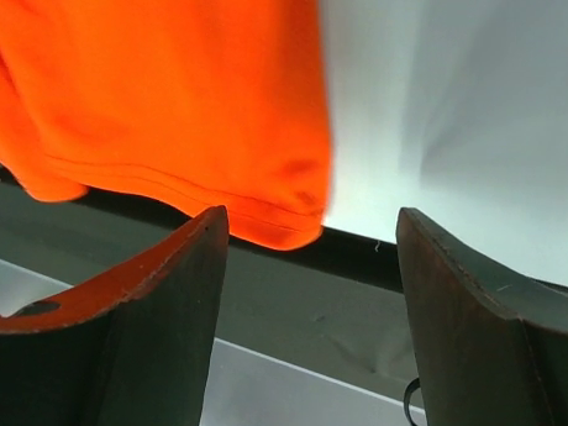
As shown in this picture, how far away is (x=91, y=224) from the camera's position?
0.826 ft

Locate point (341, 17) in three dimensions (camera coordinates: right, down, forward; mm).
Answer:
(16, -58, 138)

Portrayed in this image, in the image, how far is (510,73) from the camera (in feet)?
0.425

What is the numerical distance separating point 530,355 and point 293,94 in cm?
10.9

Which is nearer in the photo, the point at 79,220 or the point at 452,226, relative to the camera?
the point at 452,226

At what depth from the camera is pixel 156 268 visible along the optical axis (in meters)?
0.103

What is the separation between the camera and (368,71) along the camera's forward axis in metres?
0.147

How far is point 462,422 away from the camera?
9.3cm

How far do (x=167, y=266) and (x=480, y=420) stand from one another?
0.219 ft

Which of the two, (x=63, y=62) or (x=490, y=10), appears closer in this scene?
(x=490, y=10)

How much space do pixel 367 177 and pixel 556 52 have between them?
0.253 ft

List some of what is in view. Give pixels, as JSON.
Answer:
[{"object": "orange hem", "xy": [285, 213]}]

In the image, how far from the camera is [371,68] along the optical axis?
14.6 cm

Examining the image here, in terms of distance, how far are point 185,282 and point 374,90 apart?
86mm

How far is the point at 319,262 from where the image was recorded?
0.211 m

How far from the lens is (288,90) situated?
150mm

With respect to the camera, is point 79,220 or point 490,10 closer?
point 490,10

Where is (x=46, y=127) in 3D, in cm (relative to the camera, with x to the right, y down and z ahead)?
(-9.6, -3.5, 19.6)
